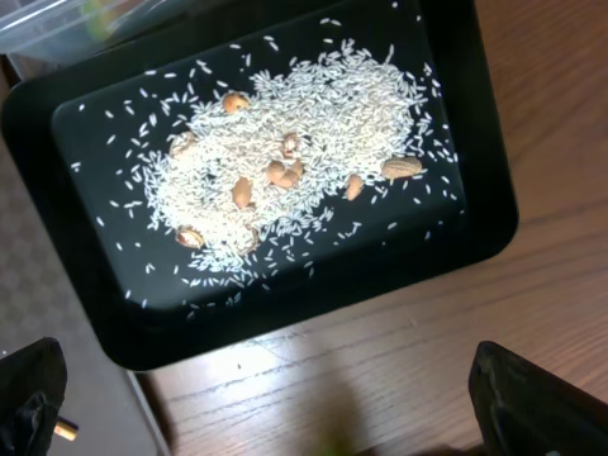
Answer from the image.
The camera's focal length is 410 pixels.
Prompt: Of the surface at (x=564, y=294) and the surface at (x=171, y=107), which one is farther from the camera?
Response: The surface at (x=564, y=294)

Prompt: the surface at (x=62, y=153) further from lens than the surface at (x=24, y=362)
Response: Yep

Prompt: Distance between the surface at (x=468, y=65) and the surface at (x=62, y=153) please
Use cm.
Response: Around 26 cm

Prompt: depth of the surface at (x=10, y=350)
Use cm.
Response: Around 28 cm

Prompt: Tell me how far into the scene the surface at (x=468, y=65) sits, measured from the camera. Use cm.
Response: Around 25 cm

